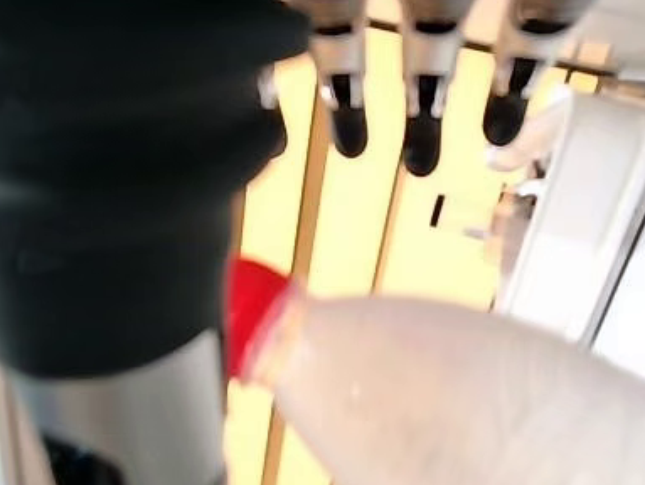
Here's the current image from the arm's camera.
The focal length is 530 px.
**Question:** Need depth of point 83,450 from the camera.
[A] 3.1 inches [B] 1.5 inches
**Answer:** [A] 3.1 inches

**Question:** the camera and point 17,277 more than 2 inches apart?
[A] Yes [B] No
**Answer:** [A] Yes

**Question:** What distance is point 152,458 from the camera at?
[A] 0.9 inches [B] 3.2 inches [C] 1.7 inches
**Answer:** [B] 3.2 inches

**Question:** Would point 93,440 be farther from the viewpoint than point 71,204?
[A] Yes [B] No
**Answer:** [A] Yes

